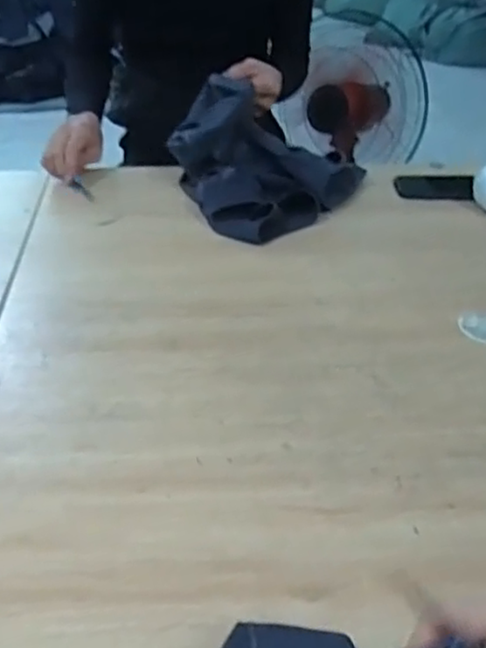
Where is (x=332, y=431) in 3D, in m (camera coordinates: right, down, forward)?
(0.090, 0.108, 0.685)

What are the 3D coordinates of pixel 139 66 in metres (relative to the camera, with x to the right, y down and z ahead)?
(-0.210, -0.522, 1.361)

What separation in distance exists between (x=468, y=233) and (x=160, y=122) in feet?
2.353

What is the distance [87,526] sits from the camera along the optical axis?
0.591 meters

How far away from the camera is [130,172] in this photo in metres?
1.126

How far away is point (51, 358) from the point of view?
0.770 m

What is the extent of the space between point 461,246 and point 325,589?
1.961ft

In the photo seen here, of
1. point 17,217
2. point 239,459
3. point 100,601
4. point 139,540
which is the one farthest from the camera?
point 17,217

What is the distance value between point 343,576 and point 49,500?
267mm

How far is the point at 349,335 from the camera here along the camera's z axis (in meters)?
0.798

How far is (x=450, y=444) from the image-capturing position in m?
0.679

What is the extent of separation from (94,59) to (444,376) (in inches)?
38.24

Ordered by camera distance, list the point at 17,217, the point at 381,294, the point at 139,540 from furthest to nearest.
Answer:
the point at 17,217, the point at 381,294, the point at 139,540

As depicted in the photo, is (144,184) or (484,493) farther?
(144,184)

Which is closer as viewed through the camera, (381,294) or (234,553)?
(234,553)

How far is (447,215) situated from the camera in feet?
3.455

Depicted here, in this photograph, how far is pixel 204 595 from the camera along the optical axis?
1.773 feet

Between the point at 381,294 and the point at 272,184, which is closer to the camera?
the point at 381,294

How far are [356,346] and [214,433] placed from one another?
0.206 m

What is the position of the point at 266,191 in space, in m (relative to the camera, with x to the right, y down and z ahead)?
(0.036, -0.208, 1.062)

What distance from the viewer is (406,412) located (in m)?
0.711

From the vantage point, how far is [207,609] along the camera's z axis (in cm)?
52.8

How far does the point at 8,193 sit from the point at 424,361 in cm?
70.7
